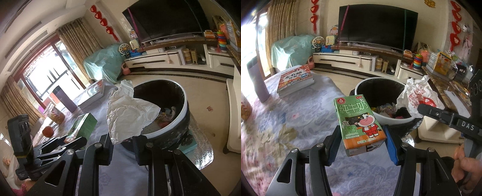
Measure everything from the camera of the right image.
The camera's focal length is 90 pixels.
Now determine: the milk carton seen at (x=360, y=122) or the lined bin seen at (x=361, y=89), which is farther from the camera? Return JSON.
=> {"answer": "lined bin"}
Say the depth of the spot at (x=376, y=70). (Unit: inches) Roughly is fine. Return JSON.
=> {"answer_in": 51}
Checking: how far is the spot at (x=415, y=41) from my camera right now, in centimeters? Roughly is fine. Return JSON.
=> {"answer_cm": 107}
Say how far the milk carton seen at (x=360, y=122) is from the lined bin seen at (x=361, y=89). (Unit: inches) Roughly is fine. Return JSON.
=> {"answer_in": 8}
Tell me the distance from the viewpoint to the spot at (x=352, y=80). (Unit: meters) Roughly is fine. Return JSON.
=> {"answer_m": 1.29}
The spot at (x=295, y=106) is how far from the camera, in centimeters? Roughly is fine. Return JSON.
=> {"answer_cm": 23}
